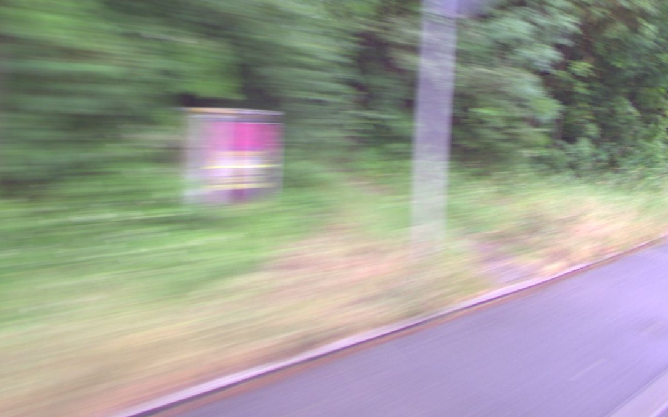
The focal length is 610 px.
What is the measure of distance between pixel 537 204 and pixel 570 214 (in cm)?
37

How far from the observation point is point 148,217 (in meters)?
4.48

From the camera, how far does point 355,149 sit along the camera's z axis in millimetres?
8803

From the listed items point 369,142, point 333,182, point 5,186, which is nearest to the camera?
point 5,186

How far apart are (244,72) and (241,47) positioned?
0.50 m

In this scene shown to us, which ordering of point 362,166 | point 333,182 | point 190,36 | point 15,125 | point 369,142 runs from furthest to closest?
point 369,142, point 362,166, point 333,182, point 190,36, point 15,125

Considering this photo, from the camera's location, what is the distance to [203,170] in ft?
17.7

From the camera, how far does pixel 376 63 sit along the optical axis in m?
9.57

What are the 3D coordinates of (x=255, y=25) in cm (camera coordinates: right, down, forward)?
(-70, -156, 526)

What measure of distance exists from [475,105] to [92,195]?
5564 millimetres

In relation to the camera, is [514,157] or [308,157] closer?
[308,157]

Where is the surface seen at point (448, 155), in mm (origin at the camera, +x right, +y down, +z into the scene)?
(1736, -804, 9758)

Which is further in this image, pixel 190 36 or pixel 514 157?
pixel 514 157

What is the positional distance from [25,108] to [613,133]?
44.5 feet

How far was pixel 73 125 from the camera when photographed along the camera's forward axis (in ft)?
13.9

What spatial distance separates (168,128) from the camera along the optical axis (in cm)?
475

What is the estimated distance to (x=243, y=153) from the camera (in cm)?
568

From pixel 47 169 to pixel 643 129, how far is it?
569 inches

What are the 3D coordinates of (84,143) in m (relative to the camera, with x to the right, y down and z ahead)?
(-2.06, -0.51, 4.84)

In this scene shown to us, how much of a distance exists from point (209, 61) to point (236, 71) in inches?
16.6

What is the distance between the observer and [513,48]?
994cm

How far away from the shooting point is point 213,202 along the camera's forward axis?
17.9 ft

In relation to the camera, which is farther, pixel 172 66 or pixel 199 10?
pixel 199 10
